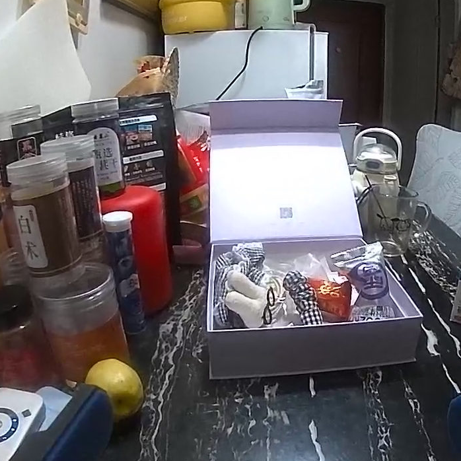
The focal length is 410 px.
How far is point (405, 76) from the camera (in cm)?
339.4
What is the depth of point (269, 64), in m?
1.132
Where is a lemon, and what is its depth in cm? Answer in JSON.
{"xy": [110, 374], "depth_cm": 32.5}
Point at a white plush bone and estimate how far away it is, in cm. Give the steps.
Location: (238, 281)
Edge pixels: (226, 276), (266, 296)
Apparent size = √((266 − 226)² + (296 − 276)²) = 45 px
True size ≈ 5.0 cm
Distance from the camera = focal length × true size / apparent size = 410 × 5.0 / 45 = 45.6 cm
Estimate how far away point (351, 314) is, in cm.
47.0
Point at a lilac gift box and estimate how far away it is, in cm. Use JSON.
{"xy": [283, 192], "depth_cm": 61.2}
